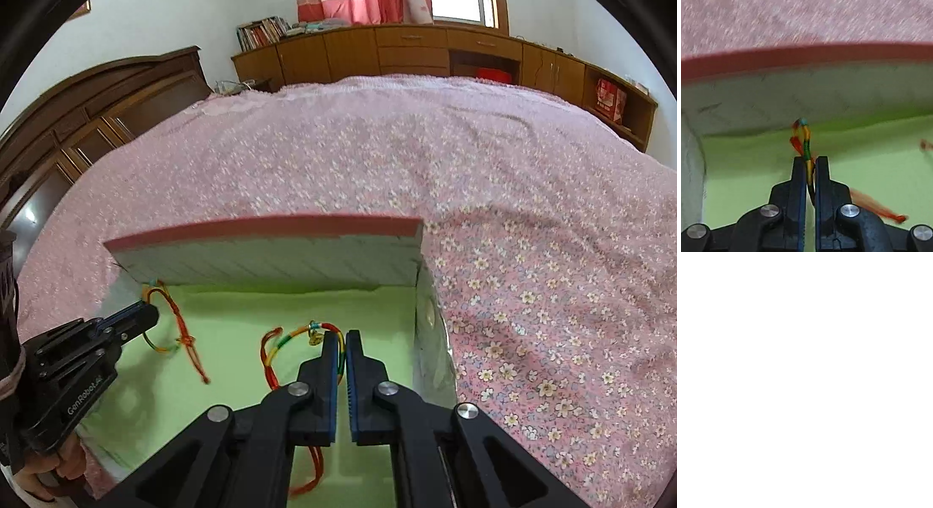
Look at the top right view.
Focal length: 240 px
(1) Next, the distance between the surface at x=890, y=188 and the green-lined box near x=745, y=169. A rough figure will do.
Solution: It's about 4 inches.
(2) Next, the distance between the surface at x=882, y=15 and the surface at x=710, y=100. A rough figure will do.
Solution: It's about 10 inches.
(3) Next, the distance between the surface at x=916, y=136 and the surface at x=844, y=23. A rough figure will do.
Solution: It's about 6 inches.
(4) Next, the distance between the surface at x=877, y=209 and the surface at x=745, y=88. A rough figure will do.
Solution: It's about 4 inches.
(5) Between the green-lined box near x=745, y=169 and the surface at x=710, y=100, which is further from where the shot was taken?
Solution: the green-lined box near x=745, y=169
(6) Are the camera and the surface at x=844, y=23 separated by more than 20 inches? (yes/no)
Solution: no
